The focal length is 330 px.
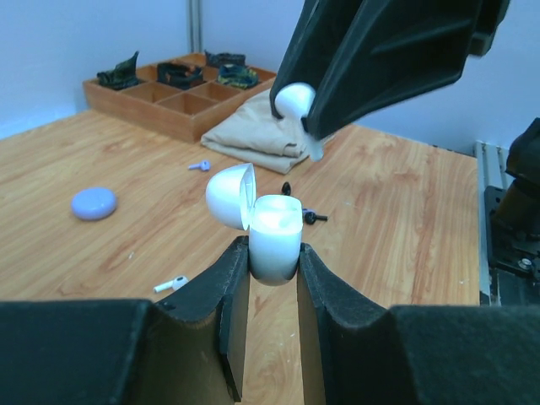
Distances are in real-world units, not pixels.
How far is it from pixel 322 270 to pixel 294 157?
0.438 m

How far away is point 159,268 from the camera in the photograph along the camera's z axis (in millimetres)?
344

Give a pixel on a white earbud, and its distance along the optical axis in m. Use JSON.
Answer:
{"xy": [294, 100], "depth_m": 0.125}

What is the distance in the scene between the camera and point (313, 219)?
42.5cm

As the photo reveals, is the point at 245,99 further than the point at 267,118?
Yes

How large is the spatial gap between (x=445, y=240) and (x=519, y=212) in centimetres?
10.0

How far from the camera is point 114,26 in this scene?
0.659 meters

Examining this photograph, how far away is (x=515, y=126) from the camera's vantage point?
26.03 inches

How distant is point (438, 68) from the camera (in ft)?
0.471

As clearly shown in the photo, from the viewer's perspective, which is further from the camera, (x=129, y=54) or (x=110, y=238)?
(x=129, y=54)

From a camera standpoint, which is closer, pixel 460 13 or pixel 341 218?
pixel 460 13

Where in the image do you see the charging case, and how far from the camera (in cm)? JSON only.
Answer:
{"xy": [277, 238], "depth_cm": 11.7}

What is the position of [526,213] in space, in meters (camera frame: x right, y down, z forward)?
(0.321, 0.010, 0.416)

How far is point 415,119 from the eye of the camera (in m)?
0.737

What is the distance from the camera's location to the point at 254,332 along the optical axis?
0.296 meters

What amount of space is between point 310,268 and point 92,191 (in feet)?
1.250

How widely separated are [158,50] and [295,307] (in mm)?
724

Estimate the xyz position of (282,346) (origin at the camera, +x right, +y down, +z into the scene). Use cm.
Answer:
(0.6, 12.3, 28.8)

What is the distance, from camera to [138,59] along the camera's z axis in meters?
0.740
